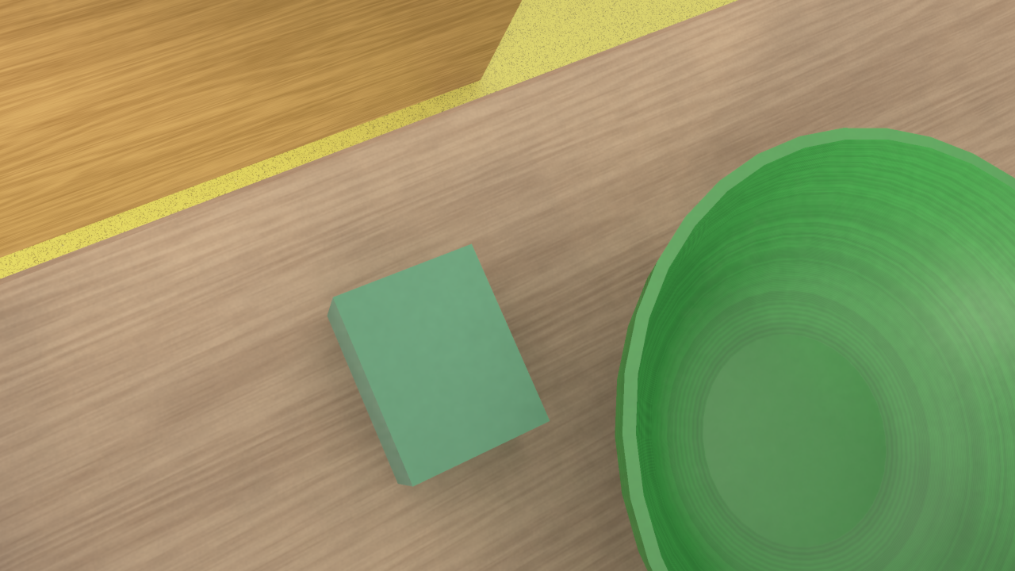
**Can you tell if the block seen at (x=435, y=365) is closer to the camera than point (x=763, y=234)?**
yep

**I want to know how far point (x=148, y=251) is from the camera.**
20.2 centimetres

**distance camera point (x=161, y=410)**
19.5 centimetres

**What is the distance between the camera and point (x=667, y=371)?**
22.0 centimetres

